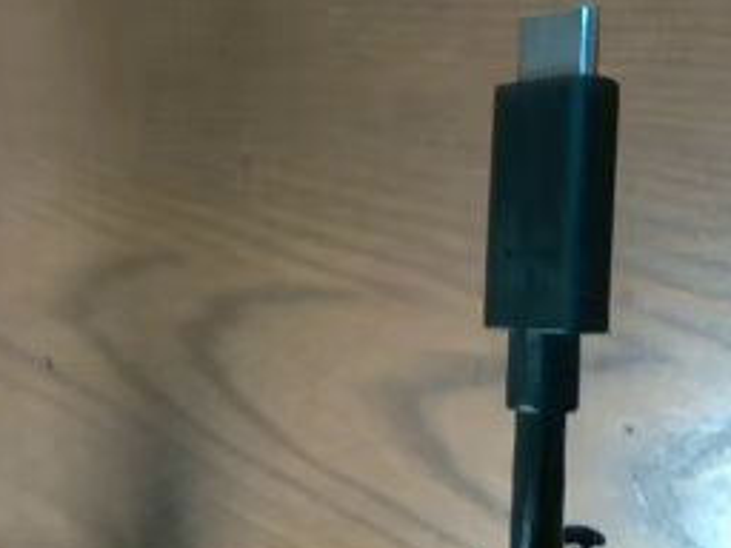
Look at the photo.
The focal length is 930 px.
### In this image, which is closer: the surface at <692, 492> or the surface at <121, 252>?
surface at <692, 492>

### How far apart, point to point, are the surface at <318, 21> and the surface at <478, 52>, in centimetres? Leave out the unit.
7.1

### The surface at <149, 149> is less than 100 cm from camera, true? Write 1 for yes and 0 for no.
1

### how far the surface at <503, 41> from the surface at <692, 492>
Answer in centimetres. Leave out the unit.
14.8

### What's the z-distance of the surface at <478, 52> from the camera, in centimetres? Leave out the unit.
29.3

